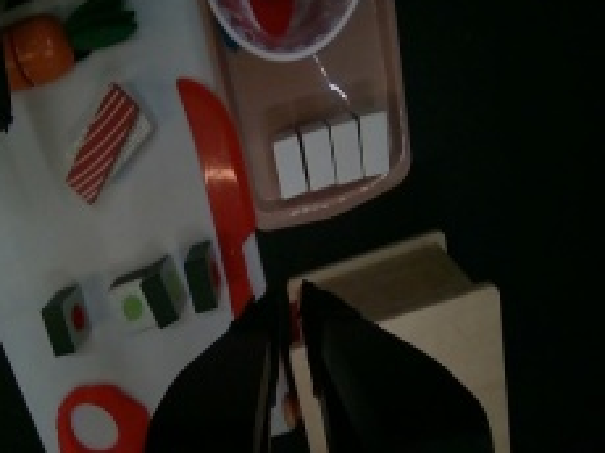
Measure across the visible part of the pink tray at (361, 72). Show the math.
Real size: about 14.6 cm
Edges: (219, 78), (396, 38)
Size in pixels = sqrt((396 - 219)^2 + (78 - 38)^2) = 181 px
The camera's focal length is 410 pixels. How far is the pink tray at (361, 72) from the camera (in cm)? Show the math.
Distance = focal length * real size / size in pixels = 410 * 14.6 / 181 = 33.1 cm
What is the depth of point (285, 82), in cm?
35.0
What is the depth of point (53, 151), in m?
0.364
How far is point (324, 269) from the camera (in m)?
0.384
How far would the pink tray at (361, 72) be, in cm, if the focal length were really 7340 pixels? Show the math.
Distance = focal length * real size / size in pixels = 7340 * 14.6 / 181 = 592.1 cm
